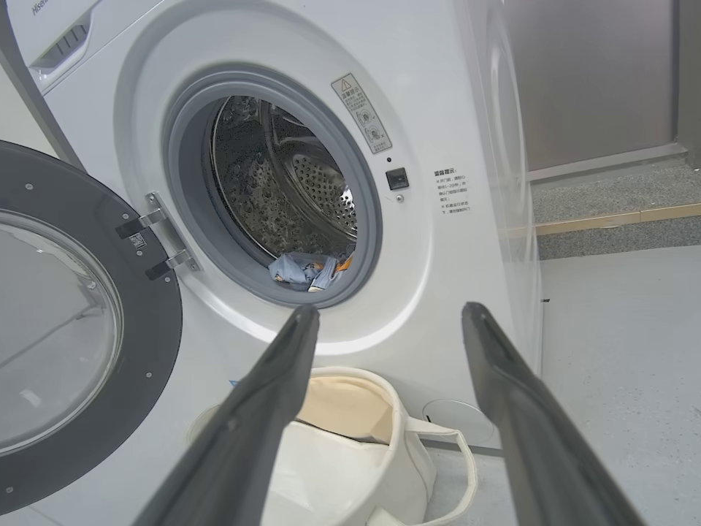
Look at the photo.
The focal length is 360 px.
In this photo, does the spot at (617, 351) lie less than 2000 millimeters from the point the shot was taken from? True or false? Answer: True.
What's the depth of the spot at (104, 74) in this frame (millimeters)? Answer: Approx. 477 millimeters.
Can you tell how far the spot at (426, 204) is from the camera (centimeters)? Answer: Approx. 39.6 centimeters.
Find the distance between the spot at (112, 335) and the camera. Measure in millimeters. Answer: Approx. 554 millimeters.
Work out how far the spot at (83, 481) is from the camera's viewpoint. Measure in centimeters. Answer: Approx. 86.8 centimeters.
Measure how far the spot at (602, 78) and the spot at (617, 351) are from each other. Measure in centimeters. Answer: Approx. 83.3 centimeters.
